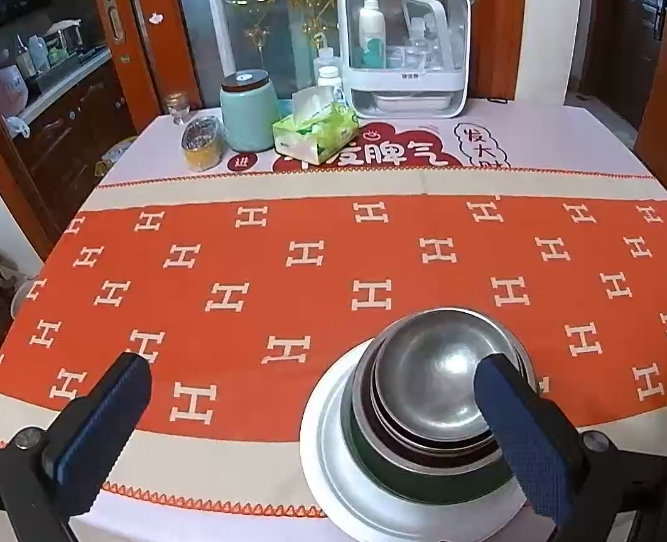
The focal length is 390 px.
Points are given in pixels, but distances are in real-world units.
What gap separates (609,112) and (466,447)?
11.228ft

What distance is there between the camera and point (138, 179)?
660 mm

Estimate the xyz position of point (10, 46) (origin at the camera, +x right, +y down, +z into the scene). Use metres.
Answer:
(-1.375, -0.944, 0.999)

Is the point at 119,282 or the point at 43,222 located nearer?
the point at 119,282

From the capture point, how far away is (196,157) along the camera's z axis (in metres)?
0.64

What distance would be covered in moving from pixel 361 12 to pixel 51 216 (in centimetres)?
133.1

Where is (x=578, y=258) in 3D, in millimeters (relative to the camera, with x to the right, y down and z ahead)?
(347, -12, 469)

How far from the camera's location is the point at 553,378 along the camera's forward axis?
35.9 centimetres

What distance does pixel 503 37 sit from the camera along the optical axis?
710mm

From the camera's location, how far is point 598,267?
0.45 meters

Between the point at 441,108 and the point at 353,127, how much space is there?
0.22 m

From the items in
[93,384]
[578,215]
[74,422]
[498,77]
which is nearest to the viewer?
[74,422]

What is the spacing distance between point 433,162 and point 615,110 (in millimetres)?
3086

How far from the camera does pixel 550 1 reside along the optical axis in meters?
0.63

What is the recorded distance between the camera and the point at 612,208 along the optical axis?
0.54m

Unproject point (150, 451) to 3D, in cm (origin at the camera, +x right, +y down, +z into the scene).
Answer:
(-18.0, 18.4, 32.7)

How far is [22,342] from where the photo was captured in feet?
1.34

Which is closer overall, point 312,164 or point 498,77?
point 312,164

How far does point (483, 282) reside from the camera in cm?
45.5

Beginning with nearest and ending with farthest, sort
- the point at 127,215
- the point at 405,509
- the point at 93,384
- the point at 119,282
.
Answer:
1. the point at 405,509
2. the point at 93,384
3. the point at 119,282
4. the point at 127,215

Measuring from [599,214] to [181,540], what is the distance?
2.334 feet

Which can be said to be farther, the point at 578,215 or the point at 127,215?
the point at 127,215

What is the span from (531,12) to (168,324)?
3.132 feet
